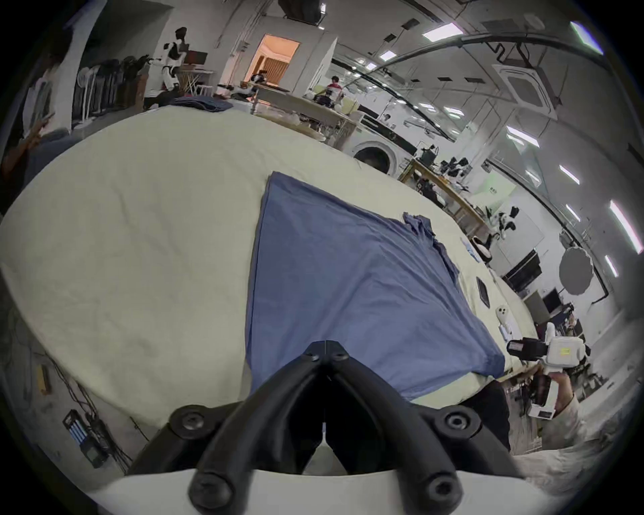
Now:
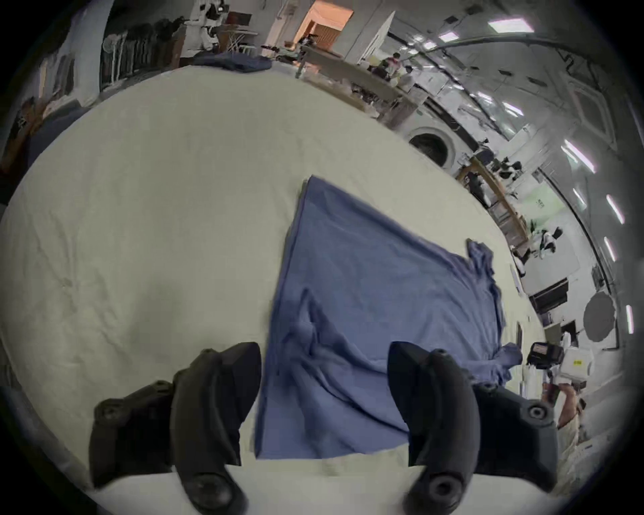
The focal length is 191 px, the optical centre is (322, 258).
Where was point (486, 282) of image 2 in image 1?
[428, 241]
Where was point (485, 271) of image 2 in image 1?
[425, 233]
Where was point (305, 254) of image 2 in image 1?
[275, 209]
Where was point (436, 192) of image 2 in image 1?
[373, 186]
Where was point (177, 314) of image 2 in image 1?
[200, 232]
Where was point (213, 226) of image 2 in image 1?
[219, 195]
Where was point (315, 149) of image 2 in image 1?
[274, 161]
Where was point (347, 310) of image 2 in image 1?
[306, 237]
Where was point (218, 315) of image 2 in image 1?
[226, 233]
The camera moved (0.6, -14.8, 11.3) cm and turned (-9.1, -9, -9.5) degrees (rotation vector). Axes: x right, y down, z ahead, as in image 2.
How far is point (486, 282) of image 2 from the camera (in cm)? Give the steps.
In image 1: (428, 241)
Lens distortion: too large to triangulate
Depth ≈ 41.4 cm
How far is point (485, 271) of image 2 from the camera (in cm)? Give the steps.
In image 1: (425, 233)
Lens distortion: too large to triangulate
Depth ≈ 42.7 cm
